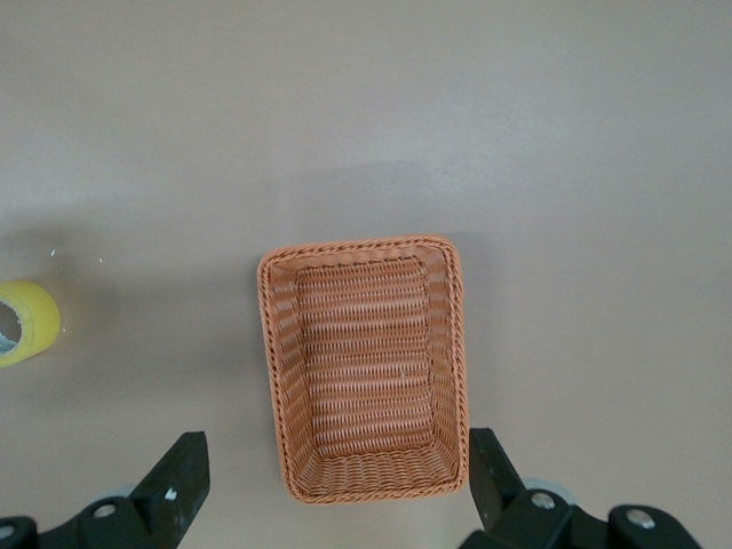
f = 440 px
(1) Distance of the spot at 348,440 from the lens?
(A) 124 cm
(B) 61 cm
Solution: B
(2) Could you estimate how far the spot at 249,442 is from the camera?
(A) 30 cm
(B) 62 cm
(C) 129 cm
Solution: B
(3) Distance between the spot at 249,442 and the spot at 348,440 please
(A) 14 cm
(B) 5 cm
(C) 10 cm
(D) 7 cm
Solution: A
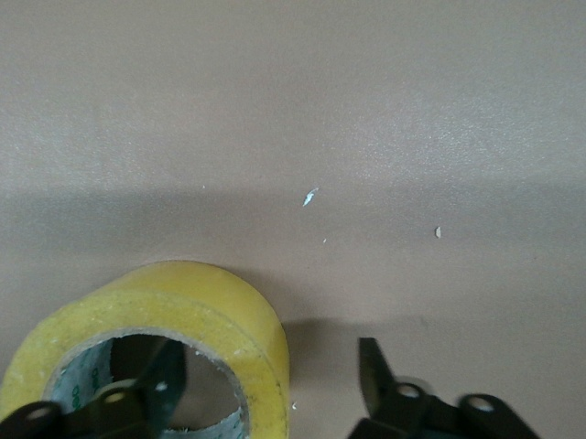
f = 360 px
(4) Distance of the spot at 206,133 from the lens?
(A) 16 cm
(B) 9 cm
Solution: A
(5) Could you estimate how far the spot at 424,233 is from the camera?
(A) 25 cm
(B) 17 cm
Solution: B
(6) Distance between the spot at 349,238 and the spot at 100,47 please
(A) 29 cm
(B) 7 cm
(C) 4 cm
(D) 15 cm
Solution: D
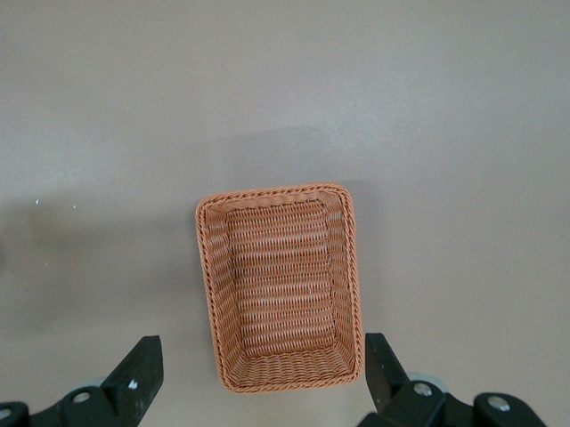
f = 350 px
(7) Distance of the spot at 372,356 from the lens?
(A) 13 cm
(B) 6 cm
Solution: A
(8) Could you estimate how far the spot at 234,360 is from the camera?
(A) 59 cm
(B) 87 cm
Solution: A
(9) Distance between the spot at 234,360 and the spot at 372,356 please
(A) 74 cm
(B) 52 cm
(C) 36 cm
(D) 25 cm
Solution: B
